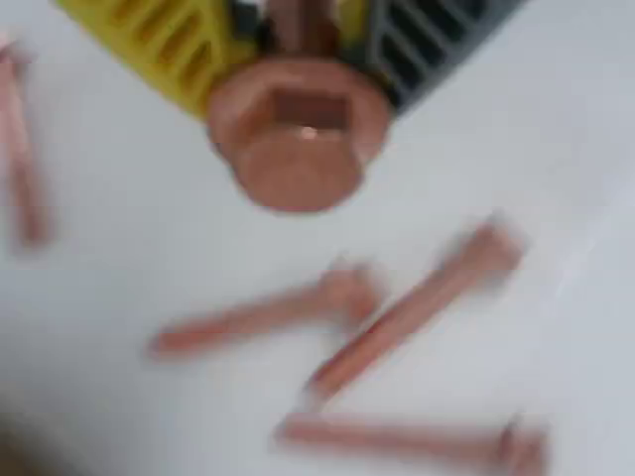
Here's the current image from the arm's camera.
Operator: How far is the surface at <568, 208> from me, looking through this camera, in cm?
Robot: It's 29.4 cm away.
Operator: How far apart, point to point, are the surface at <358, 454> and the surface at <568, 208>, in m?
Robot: Just about 0.206 m.
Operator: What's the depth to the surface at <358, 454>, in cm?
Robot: Roughly 27.4 cm from the viewpoint.
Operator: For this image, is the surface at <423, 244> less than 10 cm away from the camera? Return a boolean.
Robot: false
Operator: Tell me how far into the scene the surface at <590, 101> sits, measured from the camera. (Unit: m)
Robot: The camera is 0.294 m from the surface at <590, 101>.
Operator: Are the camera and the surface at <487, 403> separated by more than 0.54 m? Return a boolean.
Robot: false
